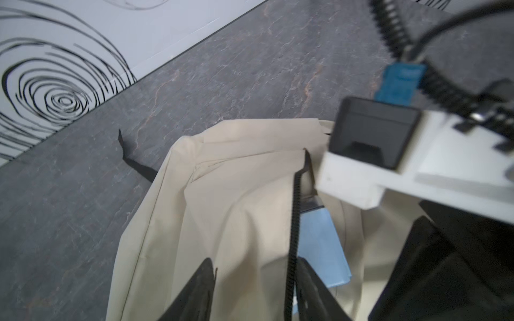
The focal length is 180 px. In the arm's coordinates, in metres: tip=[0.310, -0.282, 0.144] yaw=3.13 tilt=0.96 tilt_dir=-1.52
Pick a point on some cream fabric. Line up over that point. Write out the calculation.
Cream fabric: pixel (166, 244)
Spot straight below the gripper: (257, 263)
Gap right in the image ≈ -0.111 m
Gap up in the image ≈ 0.019 m
Image right, in the arm's axes = (cos(yaw), sin(yaw)) = (cos(3.13), sin(3.13)) = (-1.000, 0.012)
Image up, in the arm's axes = (-sin(yaw), cos(yaw)) = (-0.012, -1.000)
Move = gap right × image right + gap up × image up = -0.111 × (-1.000, 0.012) + 0.019 × (-0.012, -1.000) = (0.111, -0.020) m
Target = tip + move = (0.310, -0.282) + (0.111, -0.020) = (0.421, -0.302) m
Distance to move = √(0.111² + (-0.020)²) = 0.113 m
Lined up before the move (within 0.02 m)? 0.113 ≥ 0.02, so no
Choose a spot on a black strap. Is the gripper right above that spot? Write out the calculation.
Black strap: pixel (148, 173)
Spot straight below the gripper: (257, 263)
Gap right in the image ≈ -0.193 m
Gap up in the image ≈ 0.127 m
Image right, in the arm's axes = (cos(yaw), sin(yaw)) = (cos(3.13), sin(3.13)) = (-1.000, 0.012)
Image up, in the arm's axes = (-sin(yaw), cos(yaw)) = (-0.012, -1.000)
Move = gap right × image right + gap up × image up = -0.193 × (-1.000, 0.012) + 0.127 × (-0.012, -1.000) = (0.191, -0.129) m
Target = tip + move = (0.310, -0.282) + (0.191, -0.129) = (0.501, -0.411) m
Distance to move = √(0.191² + (-0.129)²) = 0.230 m
Lined up (within 0.02 m)? 0.230 ≥ 0.02, so no
